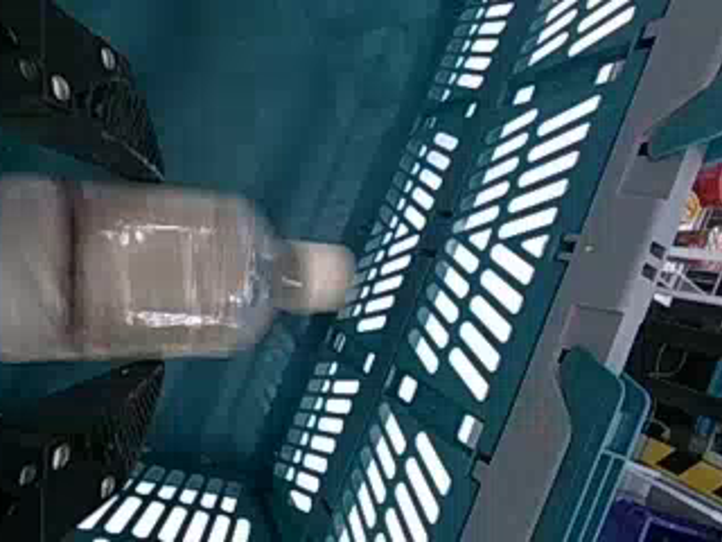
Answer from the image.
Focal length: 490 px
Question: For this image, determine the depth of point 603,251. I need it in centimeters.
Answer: 18.4cm, roughly.

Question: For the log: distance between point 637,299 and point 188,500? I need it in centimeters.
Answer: Estimated: 28.7cm.

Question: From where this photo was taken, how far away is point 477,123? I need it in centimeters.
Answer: Depth: 29.8cm.

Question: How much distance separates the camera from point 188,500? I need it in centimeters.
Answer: That's 31.3cm.

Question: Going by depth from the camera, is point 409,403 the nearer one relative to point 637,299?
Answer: no

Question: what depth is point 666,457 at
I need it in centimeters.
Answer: It's about 178.4cm away.

